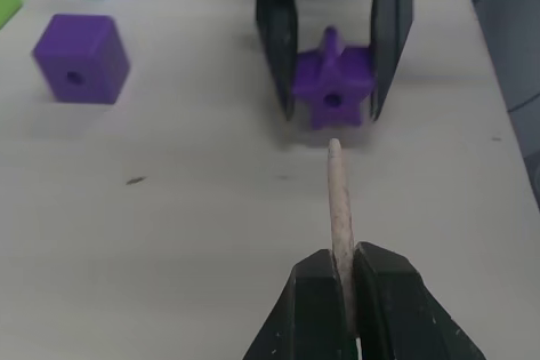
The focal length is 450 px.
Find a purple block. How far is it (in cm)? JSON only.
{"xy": [333, 79], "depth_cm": 17.2}
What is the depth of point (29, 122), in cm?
20.5
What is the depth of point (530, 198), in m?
0.185
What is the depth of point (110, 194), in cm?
18.1
